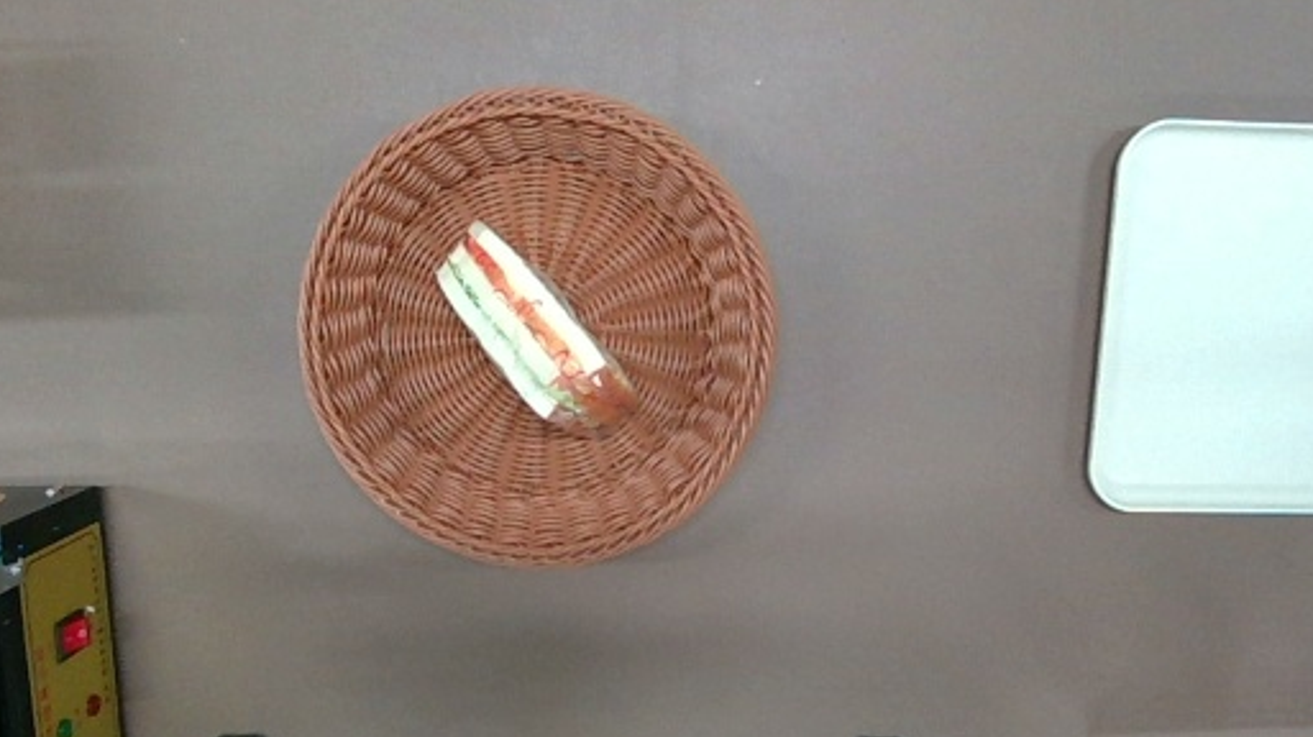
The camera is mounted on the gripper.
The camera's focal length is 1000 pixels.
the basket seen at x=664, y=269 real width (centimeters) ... 29.3
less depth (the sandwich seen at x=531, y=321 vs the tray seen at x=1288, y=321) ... sandwich
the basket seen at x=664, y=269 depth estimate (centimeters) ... 64.8
